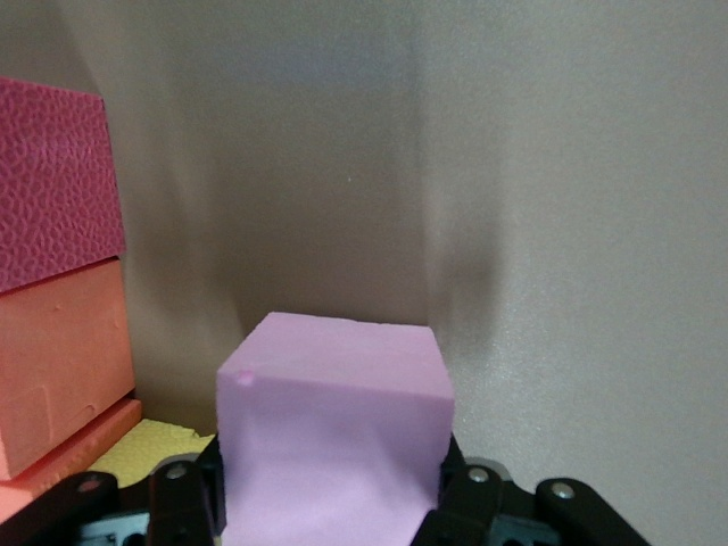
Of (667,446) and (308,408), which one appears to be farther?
(667,446)

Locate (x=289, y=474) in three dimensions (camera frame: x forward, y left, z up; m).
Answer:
(0.115, 0.021, -0.052)

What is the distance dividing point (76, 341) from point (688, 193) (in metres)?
0.225

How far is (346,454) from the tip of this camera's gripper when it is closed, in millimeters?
54

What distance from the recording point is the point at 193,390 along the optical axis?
19.3 centimetres

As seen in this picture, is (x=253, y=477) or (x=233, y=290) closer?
(x=253, y=477)

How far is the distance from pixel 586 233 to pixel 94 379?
19.5 cm

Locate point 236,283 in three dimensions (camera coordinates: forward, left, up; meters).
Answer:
(0.178, 0.053, -0.002)

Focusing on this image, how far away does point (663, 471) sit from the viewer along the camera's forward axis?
0.176 m

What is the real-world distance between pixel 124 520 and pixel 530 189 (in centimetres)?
15.4

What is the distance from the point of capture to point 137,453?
0.181m

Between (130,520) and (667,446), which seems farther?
(667,446)

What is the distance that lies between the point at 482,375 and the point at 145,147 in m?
0.159

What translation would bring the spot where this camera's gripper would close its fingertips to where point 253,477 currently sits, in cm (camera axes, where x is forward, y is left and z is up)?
(-4.8, 2.0, 0.9)

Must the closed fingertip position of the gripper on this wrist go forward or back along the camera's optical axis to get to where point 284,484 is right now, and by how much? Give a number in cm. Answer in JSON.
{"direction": "back", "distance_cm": 4.8}

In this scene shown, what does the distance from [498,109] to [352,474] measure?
12.5cm

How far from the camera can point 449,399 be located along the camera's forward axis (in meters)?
0.111

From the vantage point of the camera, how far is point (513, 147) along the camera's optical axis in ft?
0.500

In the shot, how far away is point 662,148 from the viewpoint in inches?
5.79

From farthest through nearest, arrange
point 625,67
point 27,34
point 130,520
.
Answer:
point 27,34 → point 625,67 → point 130,520

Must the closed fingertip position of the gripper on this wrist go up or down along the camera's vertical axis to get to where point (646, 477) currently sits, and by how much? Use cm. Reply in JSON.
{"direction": "down", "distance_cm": 1.9}

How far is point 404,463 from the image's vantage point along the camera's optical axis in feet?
0.374

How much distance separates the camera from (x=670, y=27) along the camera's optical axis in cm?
13.8

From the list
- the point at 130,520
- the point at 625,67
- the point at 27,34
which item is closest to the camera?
the point at 130,520

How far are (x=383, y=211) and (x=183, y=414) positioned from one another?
12.9 cm

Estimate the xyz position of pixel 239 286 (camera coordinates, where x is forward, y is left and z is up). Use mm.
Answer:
(178, 52, -3)

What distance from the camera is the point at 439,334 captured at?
0.173m
